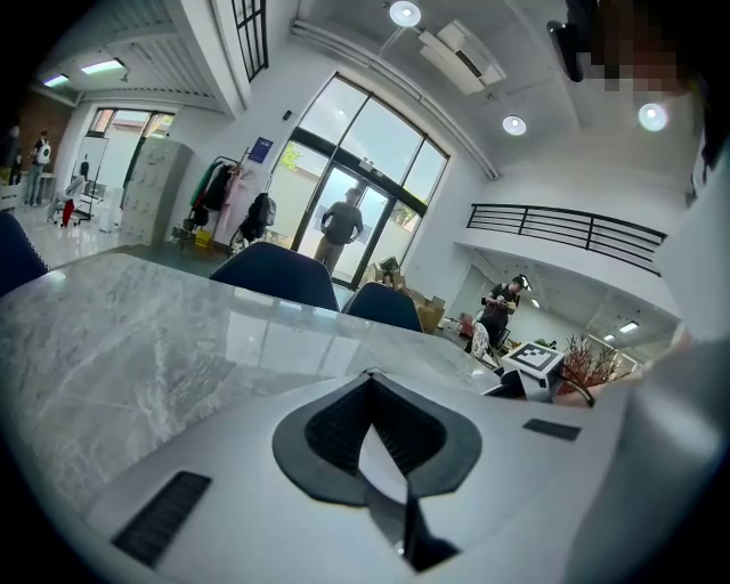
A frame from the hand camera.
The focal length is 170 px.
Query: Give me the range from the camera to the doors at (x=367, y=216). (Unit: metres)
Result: 3.68
